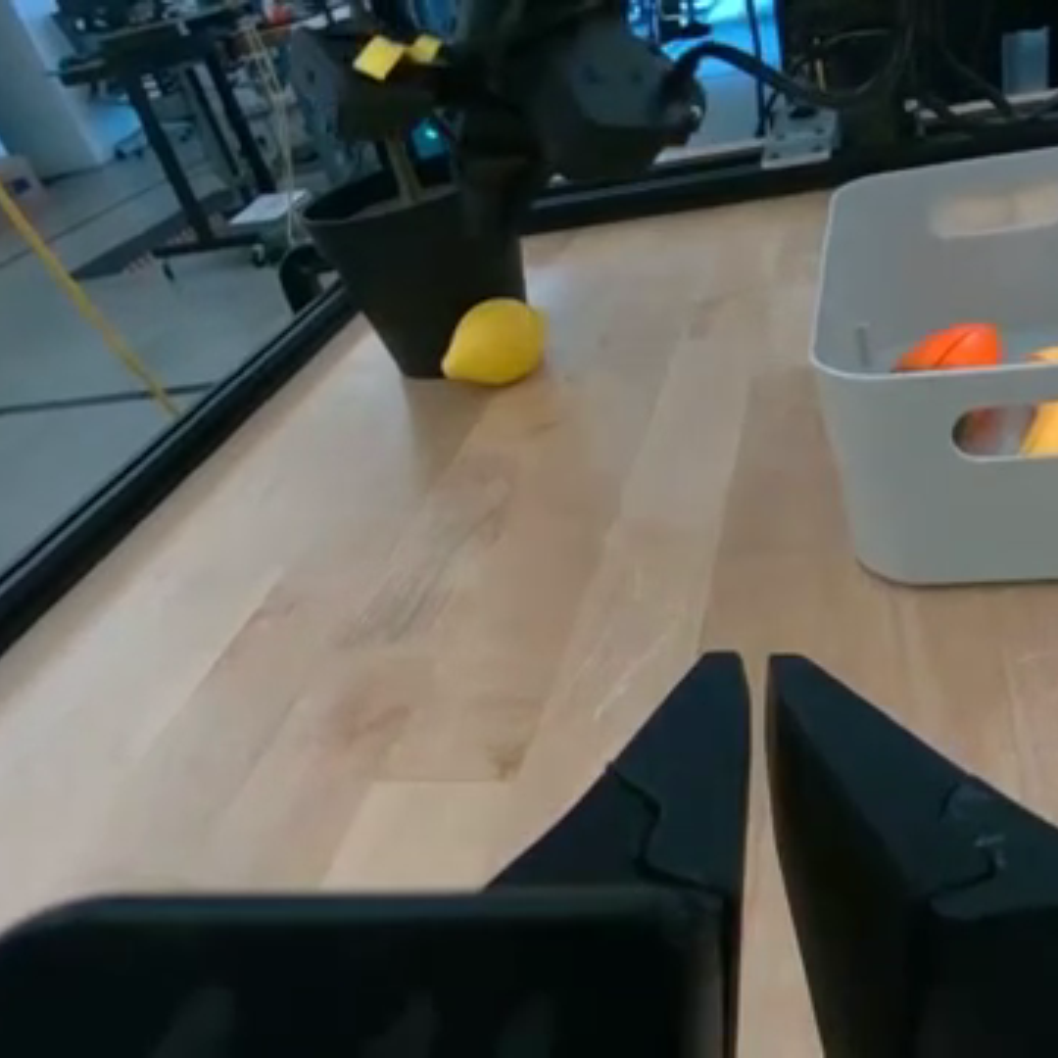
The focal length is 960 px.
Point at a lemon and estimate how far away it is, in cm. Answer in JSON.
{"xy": [495, 354], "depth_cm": 50.0}
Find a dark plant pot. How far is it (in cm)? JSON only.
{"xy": [427, 260], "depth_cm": 50.1}
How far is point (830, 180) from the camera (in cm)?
69.1
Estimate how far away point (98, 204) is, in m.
4.933
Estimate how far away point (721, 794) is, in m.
0.071
